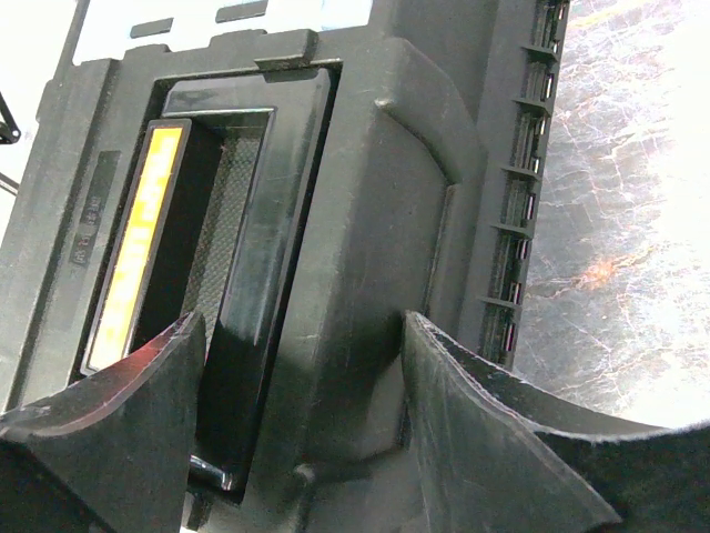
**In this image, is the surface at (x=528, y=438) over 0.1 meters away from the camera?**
no

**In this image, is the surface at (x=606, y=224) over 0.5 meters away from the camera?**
no

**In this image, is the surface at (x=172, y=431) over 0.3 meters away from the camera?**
no

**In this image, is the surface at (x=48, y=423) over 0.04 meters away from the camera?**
yes

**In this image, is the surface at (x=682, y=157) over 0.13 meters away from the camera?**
yes

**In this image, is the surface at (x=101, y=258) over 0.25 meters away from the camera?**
no

